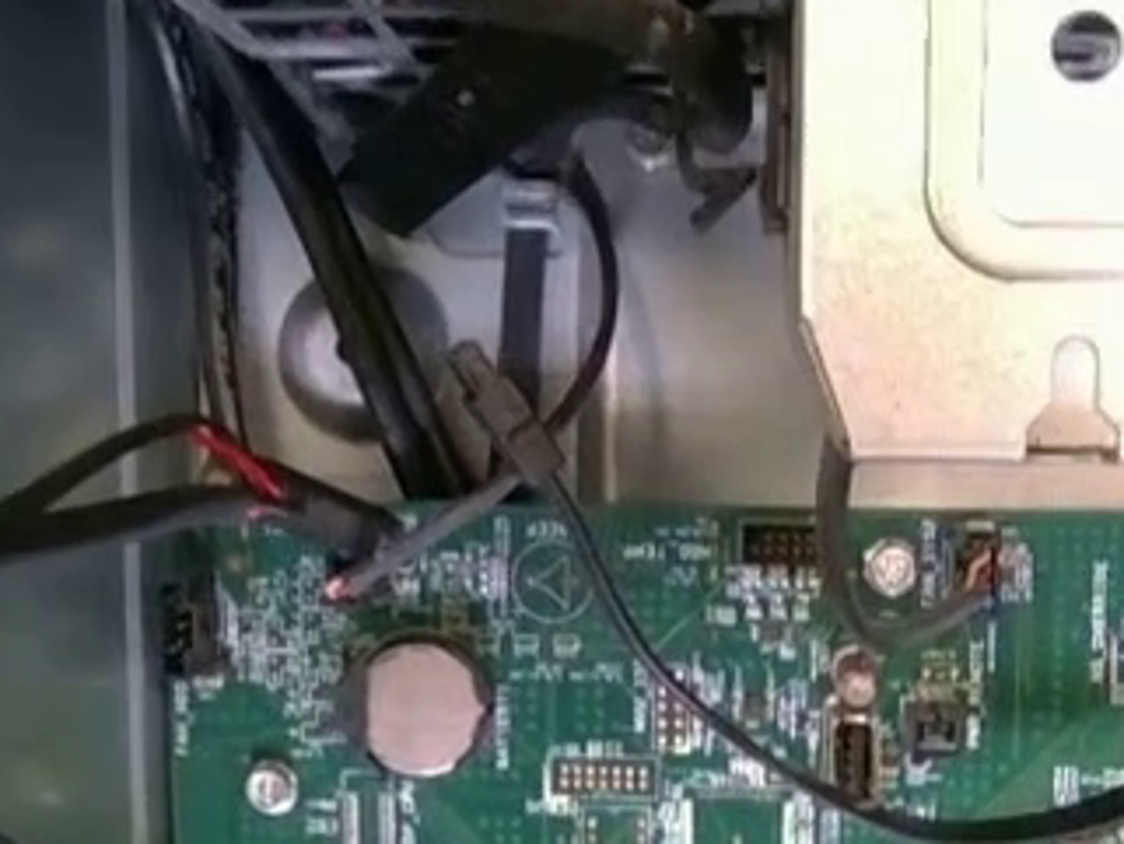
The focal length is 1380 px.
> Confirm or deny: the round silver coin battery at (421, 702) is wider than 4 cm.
no
